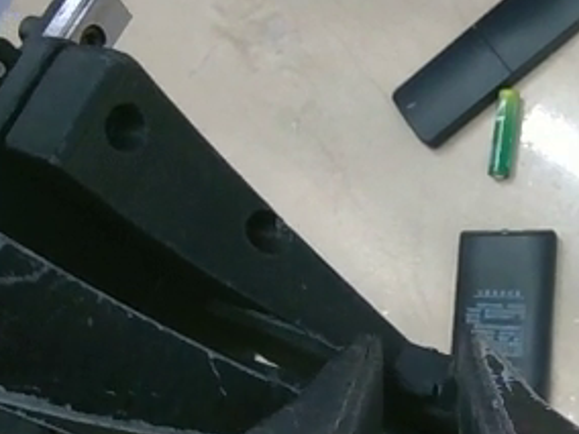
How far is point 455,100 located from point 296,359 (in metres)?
0.264

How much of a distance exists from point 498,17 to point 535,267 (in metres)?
0.130

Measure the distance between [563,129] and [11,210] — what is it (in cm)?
29.7

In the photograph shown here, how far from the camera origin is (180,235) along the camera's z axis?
13.6 centimetres

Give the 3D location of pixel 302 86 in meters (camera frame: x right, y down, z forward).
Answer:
(0.009, -0.074, 0.463)

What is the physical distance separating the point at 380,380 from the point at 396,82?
0.317m

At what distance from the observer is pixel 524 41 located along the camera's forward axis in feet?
1.246

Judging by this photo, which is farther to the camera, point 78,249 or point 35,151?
point 78,249

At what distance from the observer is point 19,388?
0.122 meters

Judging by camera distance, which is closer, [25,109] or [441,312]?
[25,109]

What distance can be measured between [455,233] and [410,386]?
249 millimetres

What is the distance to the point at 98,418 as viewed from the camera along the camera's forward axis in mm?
131

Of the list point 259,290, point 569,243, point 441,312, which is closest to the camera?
point 259,290

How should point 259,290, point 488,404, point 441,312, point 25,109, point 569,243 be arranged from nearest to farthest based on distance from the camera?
1. point 488,404
2. point 25,109
3. point 259,290
4. point 569,243
5. point 441,312

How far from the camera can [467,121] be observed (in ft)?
1.295

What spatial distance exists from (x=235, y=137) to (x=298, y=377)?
33.4 cm

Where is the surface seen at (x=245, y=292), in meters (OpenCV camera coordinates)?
(-0.007, 0.013, 0.145)

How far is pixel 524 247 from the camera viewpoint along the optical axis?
1.153ft

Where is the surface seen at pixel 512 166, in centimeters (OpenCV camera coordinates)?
(10.8, -2.5, 37.9)

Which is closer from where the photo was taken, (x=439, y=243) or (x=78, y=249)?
(x=78, y=249)

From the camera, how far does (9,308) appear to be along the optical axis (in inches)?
4.63

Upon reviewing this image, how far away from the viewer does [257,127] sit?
47.3 cm

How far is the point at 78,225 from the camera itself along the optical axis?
14.0 centimetres
